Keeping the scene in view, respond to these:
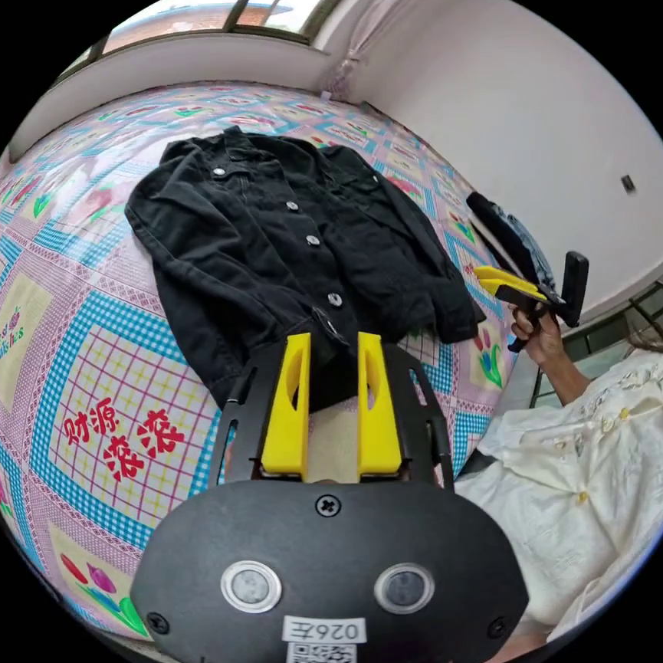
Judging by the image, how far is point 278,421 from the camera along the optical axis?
0.074 meters

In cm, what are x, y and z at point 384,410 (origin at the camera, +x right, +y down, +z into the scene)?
(2.0, 3.0, 7.8)

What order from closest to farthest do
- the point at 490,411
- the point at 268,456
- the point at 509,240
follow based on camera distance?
the point at 268,456 → the point at 490,411 → the point at 509,240

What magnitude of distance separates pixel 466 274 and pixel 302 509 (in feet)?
1.918

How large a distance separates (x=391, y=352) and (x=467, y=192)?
1.422 metres

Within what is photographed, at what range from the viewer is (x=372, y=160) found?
1.852 ft

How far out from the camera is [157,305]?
0.176 m

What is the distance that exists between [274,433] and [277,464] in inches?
0.47

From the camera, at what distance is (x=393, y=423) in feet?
0.241

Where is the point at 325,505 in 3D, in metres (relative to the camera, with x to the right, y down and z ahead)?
(-0.002, 0.047, 0.047)

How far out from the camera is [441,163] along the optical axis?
103.7 centimetres

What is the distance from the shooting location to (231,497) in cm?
4.4

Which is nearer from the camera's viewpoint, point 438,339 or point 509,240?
point 438,339

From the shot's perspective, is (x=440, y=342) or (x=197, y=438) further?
(x=440, y=342)

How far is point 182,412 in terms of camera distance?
6.21 inches

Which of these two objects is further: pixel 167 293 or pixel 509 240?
pixel 509 240

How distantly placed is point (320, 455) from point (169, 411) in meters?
0.151

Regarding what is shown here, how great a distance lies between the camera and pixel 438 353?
1.028 ft

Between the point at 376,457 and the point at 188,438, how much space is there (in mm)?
176

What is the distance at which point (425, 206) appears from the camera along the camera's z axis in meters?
0.548

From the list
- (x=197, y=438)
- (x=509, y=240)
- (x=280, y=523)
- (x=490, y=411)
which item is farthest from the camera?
(x=509, y=240)

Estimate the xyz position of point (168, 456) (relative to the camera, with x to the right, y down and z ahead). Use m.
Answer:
(-0.145, 0.108, 0.137)

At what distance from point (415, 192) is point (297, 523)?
0.774 metres
